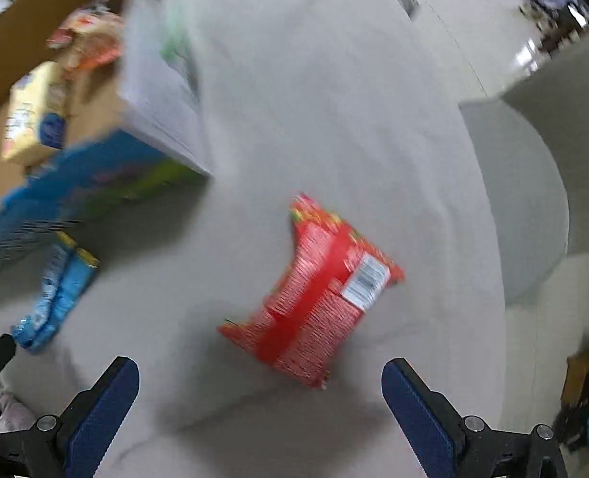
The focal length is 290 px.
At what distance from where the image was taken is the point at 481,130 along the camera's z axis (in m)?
0.133

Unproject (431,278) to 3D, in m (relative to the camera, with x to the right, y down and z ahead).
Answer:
(0.067, 0.017, 0.131)

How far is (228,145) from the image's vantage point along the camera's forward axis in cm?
14.1

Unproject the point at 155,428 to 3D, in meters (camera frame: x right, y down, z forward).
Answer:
(-0.082, 0.113, 0.135)

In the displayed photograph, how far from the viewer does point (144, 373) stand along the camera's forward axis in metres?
0.137

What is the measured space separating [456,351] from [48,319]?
0.258 m

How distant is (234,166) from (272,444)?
0.490 ft

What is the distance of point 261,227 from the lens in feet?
0.453

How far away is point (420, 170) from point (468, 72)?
0.276ft

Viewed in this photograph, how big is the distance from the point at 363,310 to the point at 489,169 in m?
0.104

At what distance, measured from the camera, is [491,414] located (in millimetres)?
124

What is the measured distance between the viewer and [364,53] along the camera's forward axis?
0.139 metres

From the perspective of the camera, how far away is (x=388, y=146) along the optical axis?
136mm

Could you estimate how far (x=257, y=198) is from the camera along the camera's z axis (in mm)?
139
